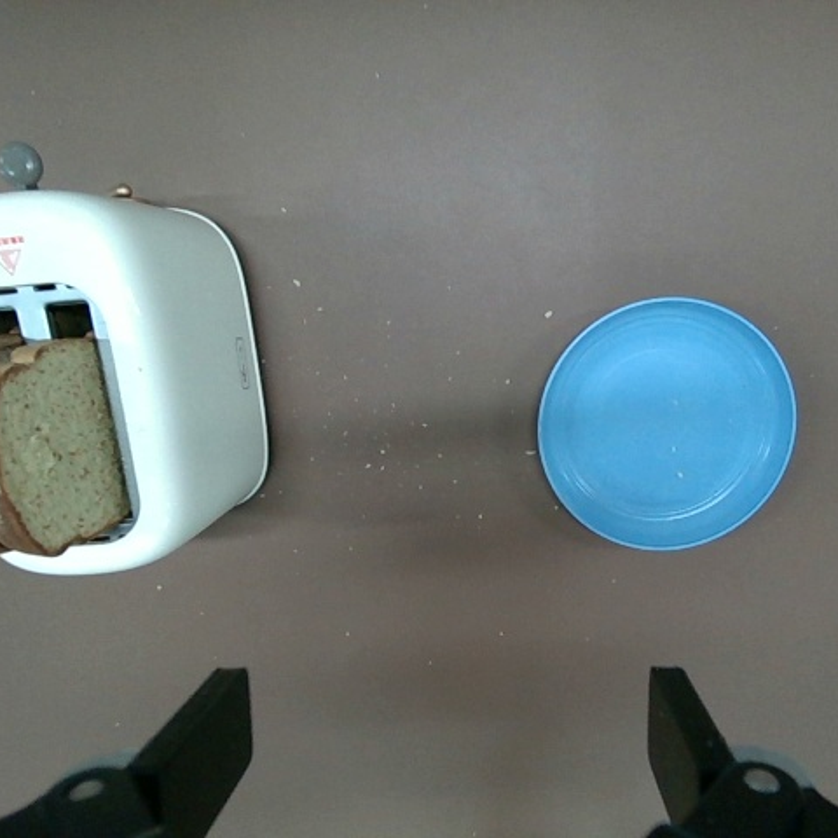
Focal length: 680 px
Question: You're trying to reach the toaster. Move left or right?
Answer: Pretty sure it's left.

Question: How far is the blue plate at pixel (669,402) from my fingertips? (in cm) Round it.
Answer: It's 41 cm.

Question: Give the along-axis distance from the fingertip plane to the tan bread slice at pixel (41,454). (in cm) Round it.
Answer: The tan bread slice at pixel (41,454) is 18 cm ahead.

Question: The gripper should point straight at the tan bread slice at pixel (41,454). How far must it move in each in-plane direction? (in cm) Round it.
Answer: Shift it 22 cm left and 3 cm up.

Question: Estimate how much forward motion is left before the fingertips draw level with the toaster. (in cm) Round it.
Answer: 21 cm forward.

